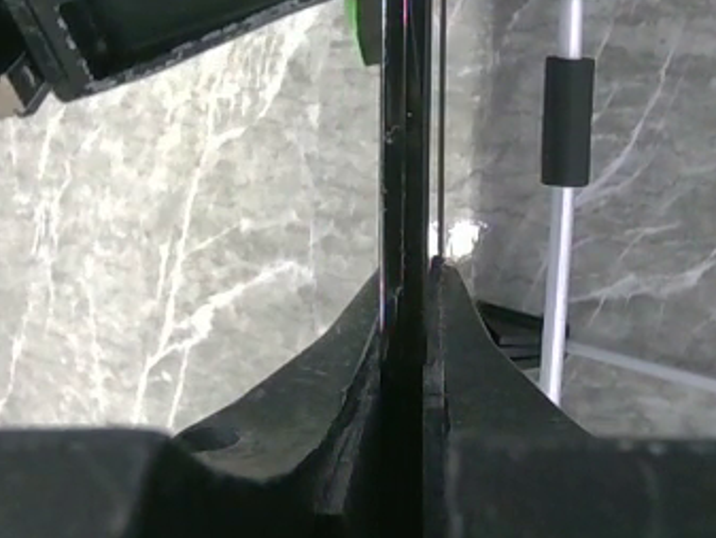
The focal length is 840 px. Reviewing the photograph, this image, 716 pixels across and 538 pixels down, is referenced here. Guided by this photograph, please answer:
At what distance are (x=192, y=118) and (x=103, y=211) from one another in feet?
0.35

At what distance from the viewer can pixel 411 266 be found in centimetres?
10.3

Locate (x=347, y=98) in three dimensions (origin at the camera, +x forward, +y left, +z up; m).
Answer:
(0.353, 0.004, 0.073)

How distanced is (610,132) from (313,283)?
16.6cm

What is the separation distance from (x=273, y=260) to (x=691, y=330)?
8.08 inches

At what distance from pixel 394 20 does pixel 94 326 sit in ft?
1.56

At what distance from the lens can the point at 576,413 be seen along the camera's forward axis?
308 millimetres

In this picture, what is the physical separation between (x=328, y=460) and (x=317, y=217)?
315 millimetres

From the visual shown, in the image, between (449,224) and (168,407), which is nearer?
(449,224)

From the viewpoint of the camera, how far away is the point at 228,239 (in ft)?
1.40

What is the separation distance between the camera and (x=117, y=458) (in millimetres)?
35

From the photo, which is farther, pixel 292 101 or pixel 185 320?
pixel 185 320

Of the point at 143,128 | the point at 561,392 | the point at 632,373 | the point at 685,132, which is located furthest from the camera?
the point at 143,128

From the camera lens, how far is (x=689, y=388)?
275mm

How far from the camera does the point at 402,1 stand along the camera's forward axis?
0.301 feet

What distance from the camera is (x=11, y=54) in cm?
19.2

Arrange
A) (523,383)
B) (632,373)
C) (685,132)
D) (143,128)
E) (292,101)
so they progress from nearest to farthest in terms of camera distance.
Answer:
(523,383) → (685,132) → (632,373) → (292,101) → (143,128)

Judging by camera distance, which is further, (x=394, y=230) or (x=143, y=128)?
(x=143, y=128)

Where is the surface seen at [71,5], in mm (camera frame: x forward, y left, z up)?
(194, 66, 61)

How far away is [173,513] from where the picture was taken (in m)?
0.04

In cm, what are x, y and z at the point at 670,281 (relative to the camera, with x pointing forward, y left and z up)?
(27.1, -10.4, -0.4)

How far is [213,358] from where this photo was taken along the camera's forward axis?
1.499 ft

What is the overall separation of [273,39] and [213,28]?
0.561 ft
